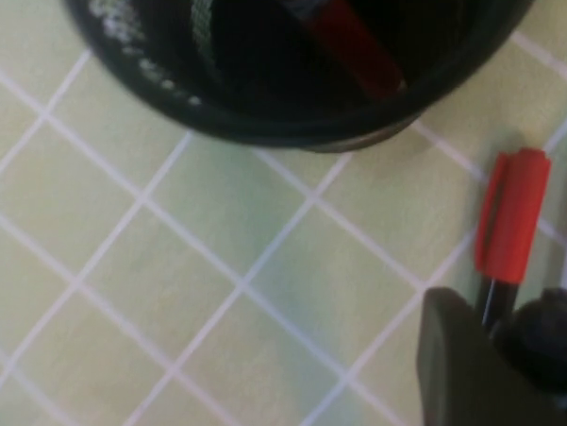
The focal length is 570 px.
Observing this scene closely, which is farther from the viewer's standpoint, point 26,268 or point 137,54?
point 26,268

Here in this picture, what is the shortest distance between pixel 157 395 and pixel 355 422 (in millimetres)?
72

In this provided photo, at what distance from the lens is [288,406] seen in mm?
200

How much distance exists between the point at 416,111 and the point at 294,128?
20 mm

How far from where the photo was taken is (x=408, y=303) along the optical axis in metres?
0.193

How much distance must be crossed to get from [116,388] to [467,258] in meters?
0.133

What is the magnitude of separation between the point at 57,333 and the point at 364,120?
164mm

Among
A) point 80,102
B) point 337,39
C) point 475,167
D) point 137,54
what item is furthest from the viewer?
point 80,102

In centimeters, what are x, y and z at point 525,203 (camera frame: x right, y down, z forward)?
(7.4, -0.3, 17.8)

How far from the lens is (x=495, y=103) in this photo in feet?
0.613

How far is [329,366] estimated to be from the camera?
197 millimetres

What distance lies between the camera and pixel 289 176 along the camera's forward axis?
7.78 inches

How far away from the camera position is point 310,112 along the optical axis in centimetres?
19.2

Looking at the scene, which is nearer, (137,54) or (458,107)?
(137,54)

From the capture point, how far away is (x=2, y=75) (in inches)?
8.41

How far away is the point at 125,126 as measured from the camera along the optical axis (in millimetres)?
207

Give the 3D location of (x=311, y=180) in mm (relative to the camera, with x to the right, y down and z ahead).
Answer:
(10, -11, 196)

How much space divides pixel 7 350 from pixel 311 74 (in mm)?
153

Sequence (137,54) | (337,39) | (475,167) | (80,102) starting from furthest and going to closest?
(80,102) → (475,167) → (337,39) → (137,54)

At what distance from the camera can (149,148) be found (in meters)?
0.205

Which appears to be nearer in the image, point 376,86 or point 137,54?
point 137,54

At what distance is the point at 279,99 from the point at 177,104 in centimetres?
9.9

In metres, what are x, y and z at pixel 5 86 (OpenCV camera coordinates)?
(-0.104, -0.047, 0.214)
